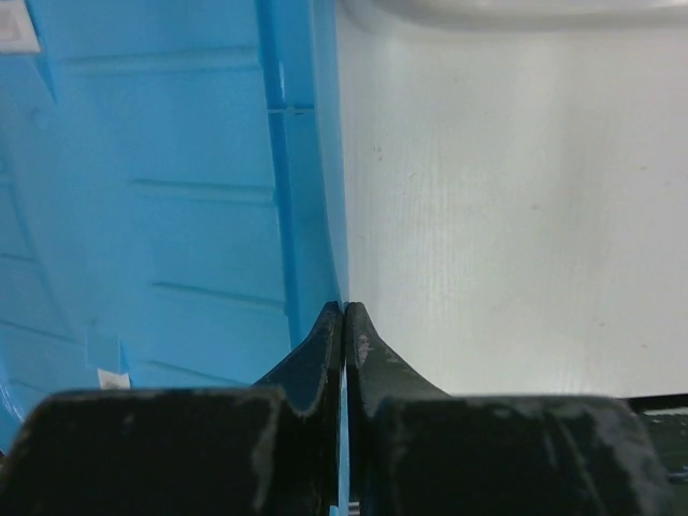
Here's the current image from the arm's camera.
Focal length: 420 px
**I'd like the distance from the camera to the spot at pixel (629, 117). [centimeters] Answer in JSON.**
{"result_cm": 24.7}

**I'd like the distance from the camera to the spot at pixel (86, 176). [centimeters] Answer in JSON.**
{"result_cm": 19.5}

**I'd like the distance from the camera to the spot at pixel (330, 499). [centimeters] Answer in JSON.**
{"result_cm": 7.6}

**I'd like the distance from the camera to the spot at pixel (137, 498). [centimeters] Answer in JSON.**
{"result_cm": 3.0}

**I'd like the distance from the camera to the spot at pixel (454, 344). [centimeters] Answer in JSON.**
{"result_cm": 29.1}

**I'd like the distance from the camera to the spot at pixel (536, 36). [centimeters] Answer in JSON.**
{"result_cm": 23.0}

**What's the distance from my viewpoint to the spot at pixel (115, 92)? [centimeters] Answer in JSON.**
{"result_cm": 17.8}

